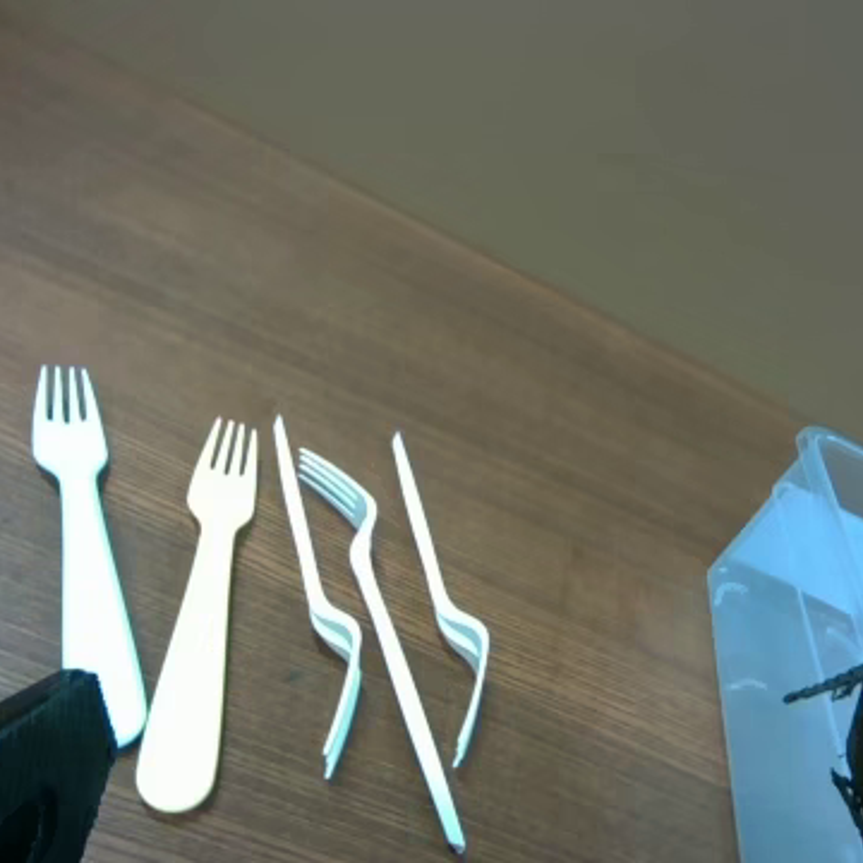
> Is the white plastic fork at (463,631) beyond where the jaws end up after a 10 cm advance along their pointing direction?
yes
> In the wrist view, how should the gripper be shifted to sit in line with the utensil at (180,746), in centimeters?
left: 9.1 cm and down: 11.5 cm
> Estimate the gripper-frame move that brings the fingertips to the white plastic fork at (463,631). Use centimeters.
left: 0.8 cm, down: 13.7 cm and forward: 17.5 cm
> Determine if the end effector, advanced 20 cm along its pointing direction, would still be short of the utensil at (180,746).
no
